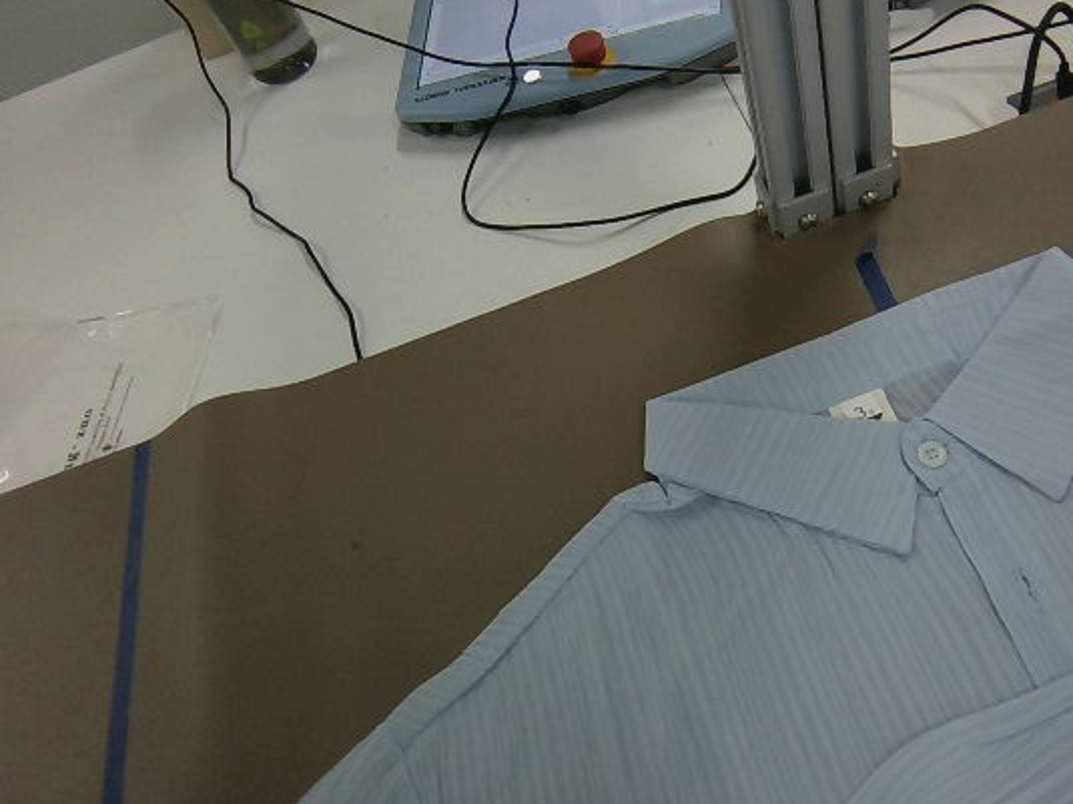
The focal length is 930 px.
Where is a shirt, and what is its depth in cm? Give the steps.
Pixel: (827, 588)
Endpoints: (648, 423), (862, 783)
Size in the image = √((862 - 648)² + (783 - 423)²) = 419 px
Real size ≈ 18.1 cm
Depth = focal length × real size / size in the image = 930 × 18.1 / 419 = 40.2 cm
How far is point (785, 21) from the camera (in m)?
0.38
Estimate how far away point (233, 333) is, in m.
0.71
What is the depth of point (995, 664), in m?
0.34
